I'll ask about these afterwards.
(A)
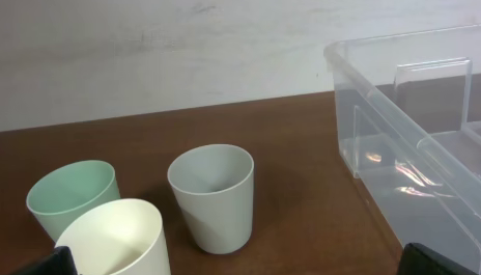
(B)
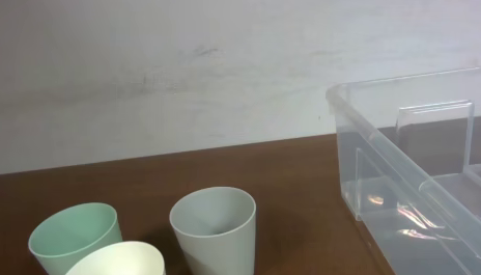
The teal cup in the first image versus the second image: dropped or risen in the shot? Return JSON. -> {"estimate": "risen"}
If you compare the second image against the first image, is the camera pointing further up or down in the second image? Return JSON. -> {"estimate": "up"}
